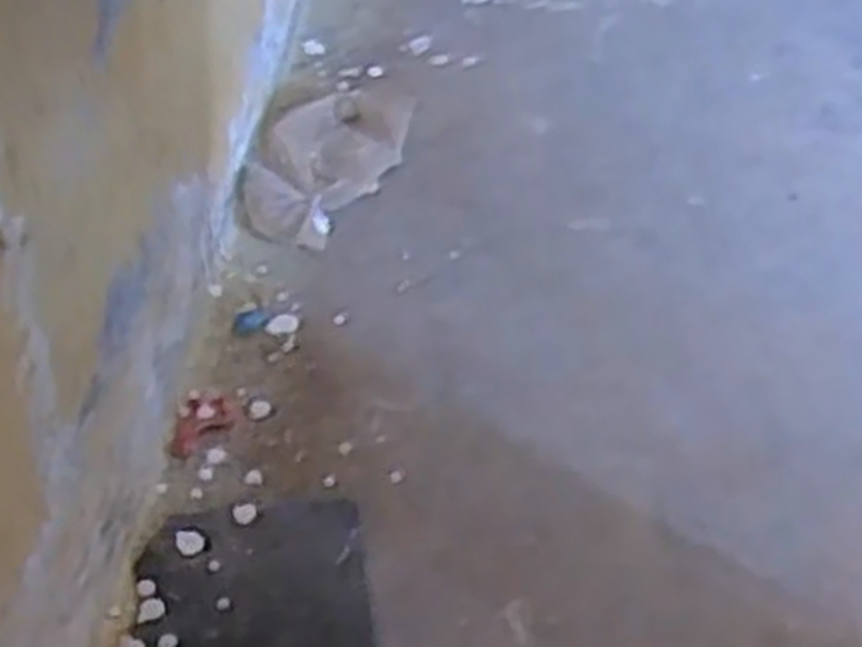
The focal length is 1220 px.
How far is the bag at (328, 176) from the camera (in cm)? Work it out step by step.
Edges: (391, 84), (255, 232)
Actual size ≈ 19.7 cm
Apparent size = √((391 − 255)² + (232 − 84)²) = 201 px
Depth = focal length × actual size / apparent size = 1220 × 19.7 / 201 = 119.6 cm
